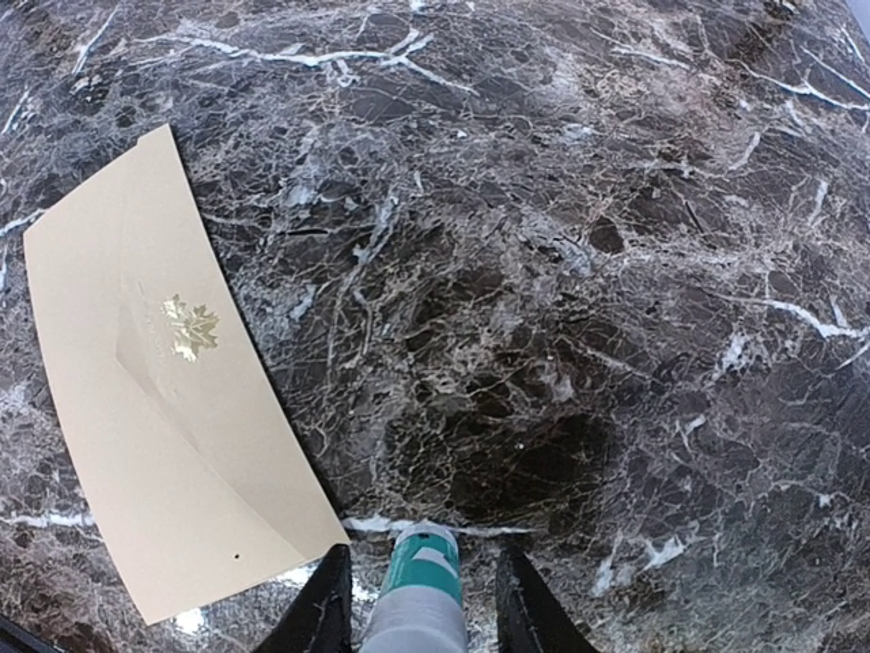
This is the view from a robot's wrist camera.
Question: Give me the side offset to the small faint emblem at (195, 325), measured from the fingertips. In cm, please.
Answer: Left by 9.6 centimetres.

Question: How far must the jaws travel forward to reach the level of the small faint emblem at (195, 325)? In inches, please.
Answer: 3.9 inches.

